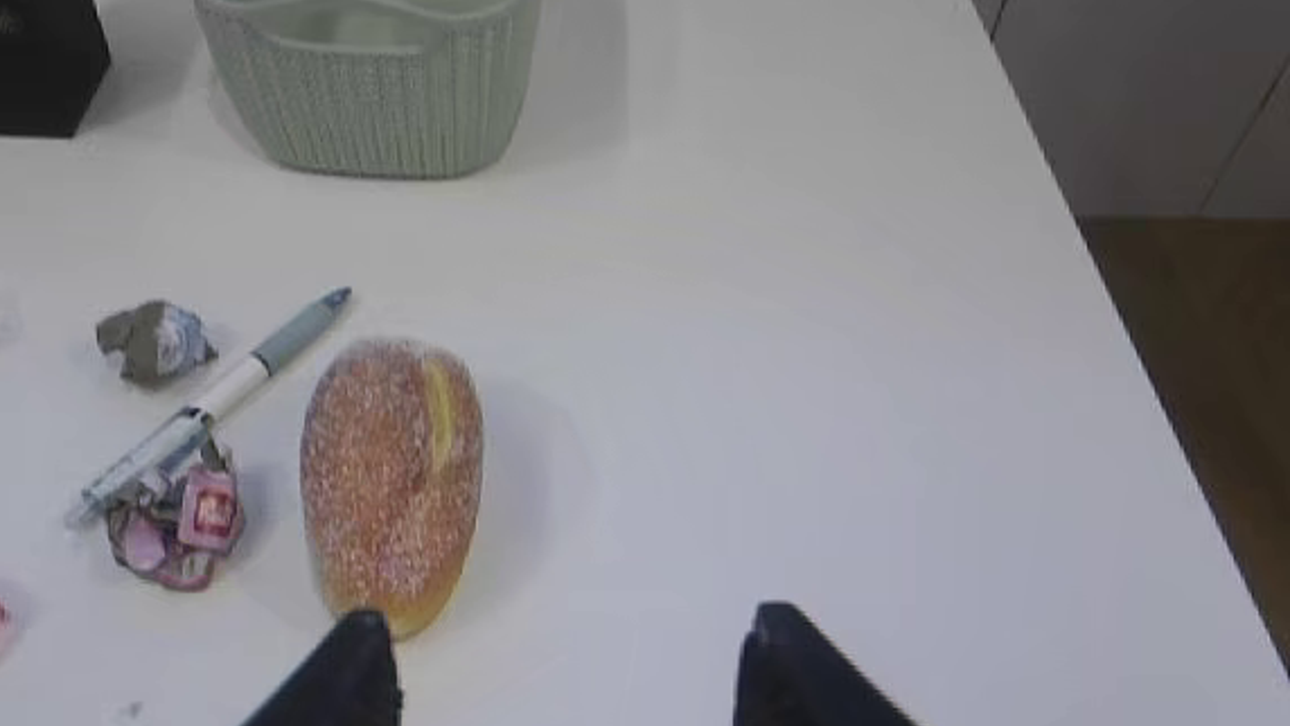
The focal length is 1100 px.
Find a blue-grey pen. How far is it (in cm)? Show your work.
Location: (186, 431)
Opposite edges: (71, 526), (346, 302)
Size in the image = sqrt((346 - 71)**2 + (526 - 302)**2) = 355 px
True size ~ 14.4 cm
Distance from the camera = focal length * true size / size in the image = 1100 * 14.4 / 355 = 44.6 cm
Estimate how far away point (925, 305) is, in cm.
49.6
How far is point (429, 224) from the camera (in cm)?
52.0
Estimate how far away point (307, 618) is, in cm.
38.5
